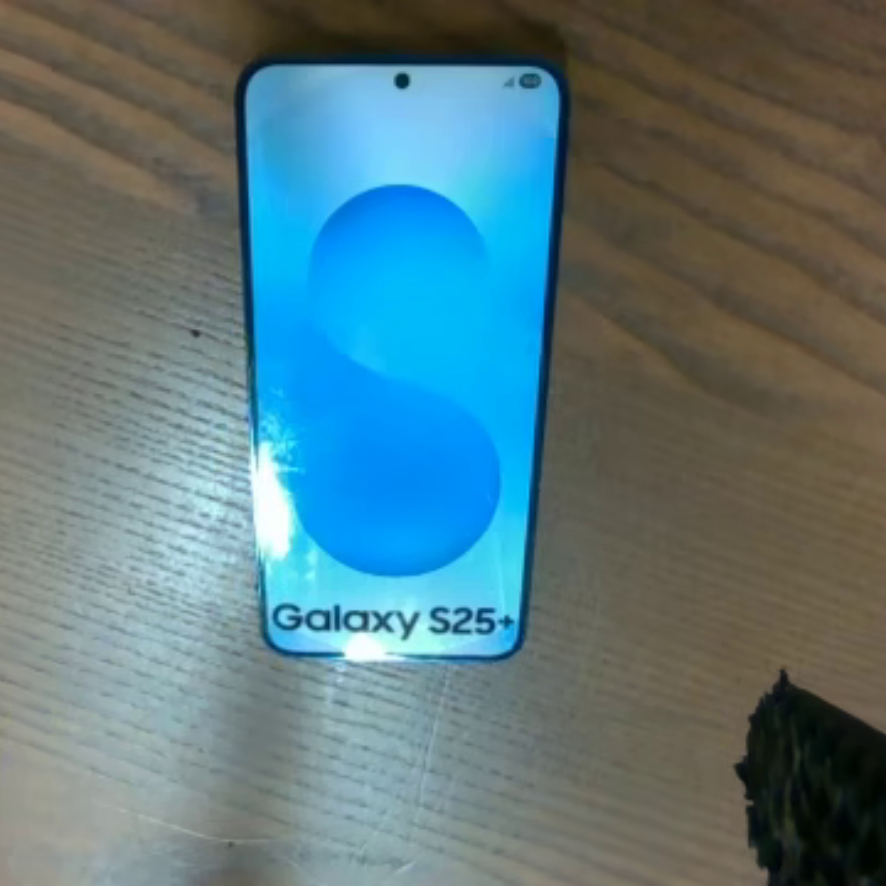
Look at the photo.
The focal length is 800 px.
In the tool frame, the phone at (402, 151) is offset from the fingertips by 1 centimetre to the right, 5 centimetres up and 12 centimetres forward.
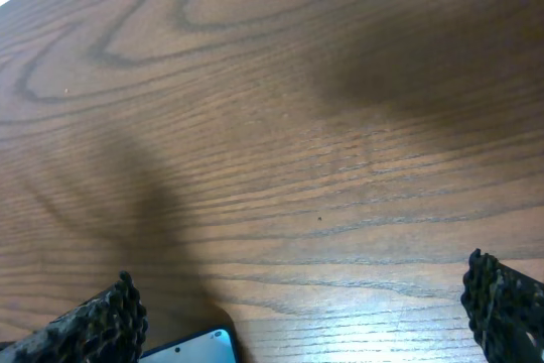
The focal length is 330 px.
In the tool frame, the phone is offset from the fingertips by 6 centimetres to the left, 13 centimetres down and 9 centimetres forward.
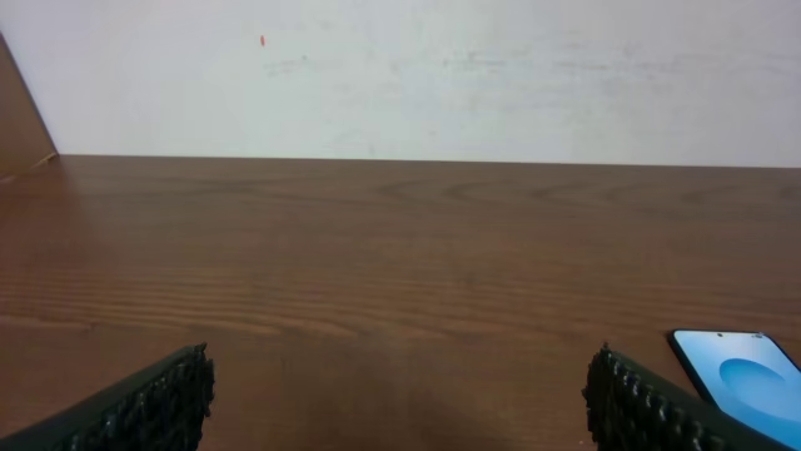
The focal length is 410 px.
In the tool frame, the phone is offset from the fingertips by 24 centimetres to the right, 15 centimetres down and 14 centimetres forward.
